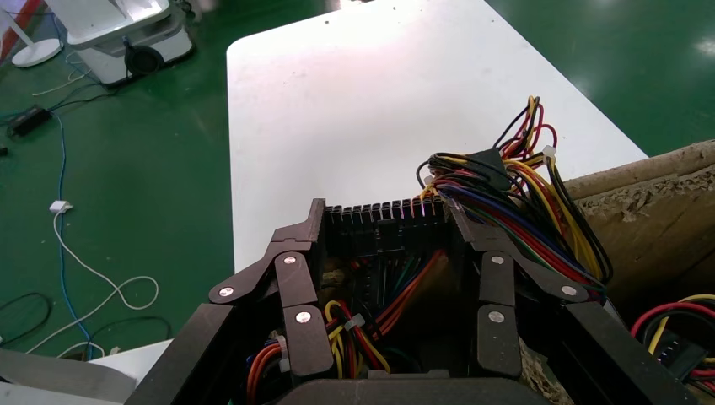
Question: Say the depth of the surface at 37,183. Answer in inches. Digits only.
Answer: 73.8

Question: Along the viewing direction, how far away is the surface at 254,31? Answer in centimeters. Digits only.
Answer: 241.7

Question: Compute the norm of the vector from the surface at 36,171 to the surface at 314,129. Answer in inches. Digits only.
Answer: 82.1

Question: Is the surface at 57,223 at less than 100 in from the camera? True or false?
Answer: True

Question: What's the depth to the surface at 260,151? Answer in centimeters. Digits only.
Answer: 64.3

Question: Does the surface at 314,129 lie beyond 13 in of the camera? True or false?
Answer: True

